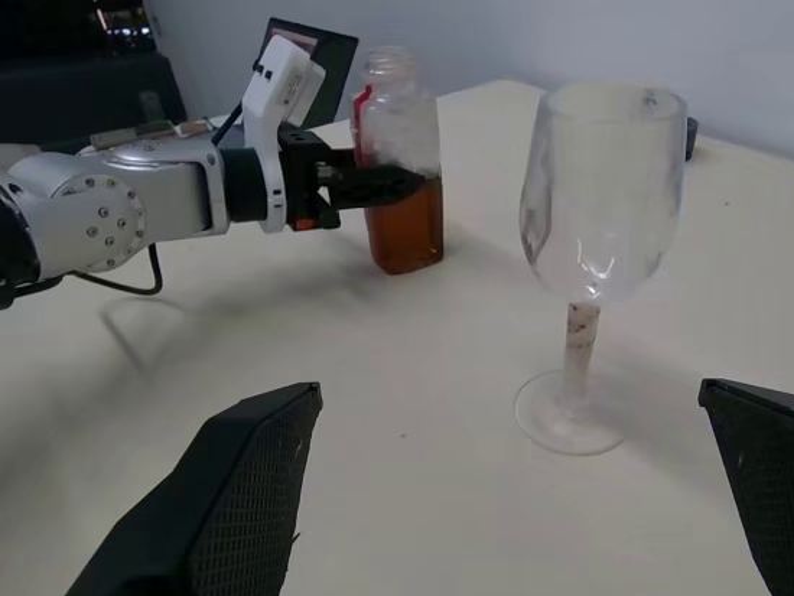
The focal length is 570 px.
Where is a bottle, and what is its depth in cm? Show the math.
Pixel: (396, 123)
Edges: (391, 47), (404, 272)
Size in pixels = sqrt((404 - 391)^2 + (272 - 47)^2) = 225 px
Actual size: about 15.4 cm
Depth = focal length * actual size / size in pixels = 570 * 15.4 / 225 = 39.0 cm
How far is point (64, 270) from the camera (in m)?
0.303
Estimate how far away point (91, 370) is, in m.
0.363
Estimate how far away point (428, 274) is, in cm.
43.8
